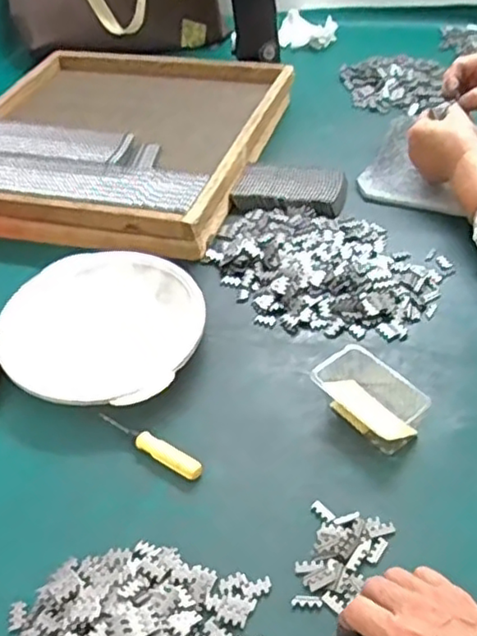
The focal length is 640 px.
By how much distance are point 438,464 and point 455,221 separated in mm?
347

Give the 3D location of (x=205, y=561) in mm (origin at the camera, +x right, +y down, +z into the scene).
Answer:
(-26, 191, 482)

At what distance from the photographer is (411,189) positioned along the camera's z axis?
809 millimetres

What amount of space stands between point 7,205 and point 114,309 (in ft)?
0.693

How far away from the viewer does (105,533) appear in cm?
51.8

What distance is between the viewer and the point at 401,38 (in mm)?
1115

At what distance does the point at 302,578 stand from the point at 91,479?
20.8 cm

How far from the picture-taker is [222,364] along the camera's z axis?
2.086 ft

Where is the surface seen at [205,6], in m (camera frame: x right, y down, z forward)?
(-0.045, -0.501, 1.156)

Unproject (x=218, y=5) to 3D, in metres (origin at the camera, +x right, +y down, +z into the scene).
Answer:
(-0.024, -0.503, 1.151)

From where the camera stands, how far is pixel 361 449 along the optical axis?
545 mm

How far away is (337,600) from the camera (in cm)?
43.9

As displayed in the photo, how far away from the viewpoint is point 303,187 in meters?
0.809

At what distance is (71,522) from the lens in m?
0.531

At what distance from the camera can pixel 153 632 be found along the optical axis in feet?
1.408

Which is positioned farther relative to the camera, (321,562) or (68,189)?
(68,189)

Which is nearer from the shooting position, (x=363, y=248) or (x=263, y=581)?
(x=263, y=581)

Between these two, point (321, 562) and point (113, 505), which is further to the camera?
point (113, 505)

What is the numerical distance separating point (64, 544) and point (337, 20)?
0.964 meters

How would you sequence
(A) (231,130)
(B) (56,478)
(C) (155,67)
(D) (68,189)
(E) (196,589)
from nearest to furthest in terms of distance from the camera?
(E) (196,589) → (B) (56,478) → (D) (68,189) → (A) (231,130) → (C) (155,67)

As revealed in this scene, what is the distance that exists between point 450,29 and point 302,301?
0.689 m

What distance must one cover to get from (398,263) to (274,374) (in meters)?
0.205

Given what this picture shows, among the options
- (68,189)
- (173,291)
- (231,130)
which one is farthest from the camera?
(231,130)
